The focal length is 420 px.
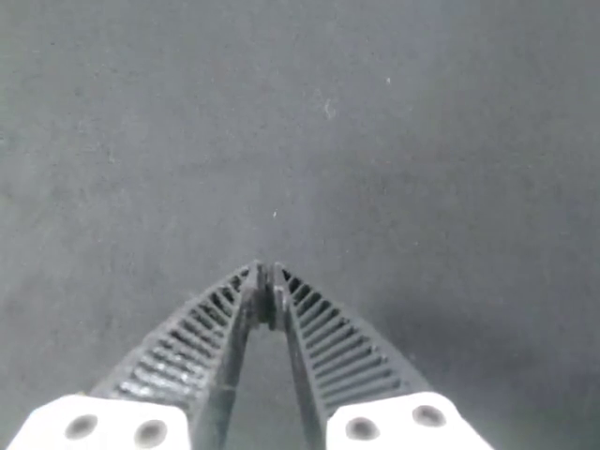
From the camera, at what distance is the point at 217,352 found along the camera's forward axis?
0.092m

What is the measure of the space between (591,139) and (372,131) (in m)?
0.083

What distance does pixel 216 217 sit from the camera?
6.93 inches

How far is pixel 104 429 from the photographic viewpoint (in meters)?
0.071

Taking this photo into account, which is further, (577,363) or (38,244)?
(38,244)

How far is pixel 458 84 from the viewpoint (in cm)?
17.1

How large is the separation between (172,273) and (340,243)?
7.0cm

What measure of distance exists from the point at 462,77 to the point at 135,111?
137mm

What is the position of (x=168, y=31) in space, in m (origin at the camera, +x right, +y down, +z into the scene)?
(-0.055, -0.082, 0.187)

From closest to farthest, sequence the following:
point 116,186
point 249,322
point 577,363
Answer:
point 249,322 → point 577,363 → point 116,186

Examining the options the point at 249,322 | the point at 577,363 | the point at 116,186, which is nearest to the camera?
the point at 249,322

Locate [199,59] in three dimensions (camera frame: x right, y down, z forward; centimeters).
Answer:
(-4.1, -6.8, 18.4)

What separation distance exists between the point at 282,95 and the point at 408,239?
0.258 feet

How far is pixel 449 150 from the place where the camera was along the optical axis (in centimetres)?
16.9

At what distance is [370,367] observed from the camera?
8.9 centimetres

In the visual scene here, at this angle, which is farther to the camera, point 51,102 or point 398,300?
point 51,102

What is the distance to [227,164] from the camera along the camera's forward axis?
0.583 ft

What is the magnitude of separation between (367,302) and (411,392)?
8.5 centimetres

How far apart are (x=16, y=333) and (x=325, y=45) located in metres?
0.178

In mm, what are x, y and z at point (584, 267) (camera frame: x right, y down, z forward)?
(108, 18, 159)

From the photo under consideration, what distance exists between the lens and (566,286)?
15.9 centimetres

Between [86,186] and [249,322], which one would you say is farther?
[86,186]

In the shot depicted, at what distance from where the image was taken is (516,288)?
161 mm
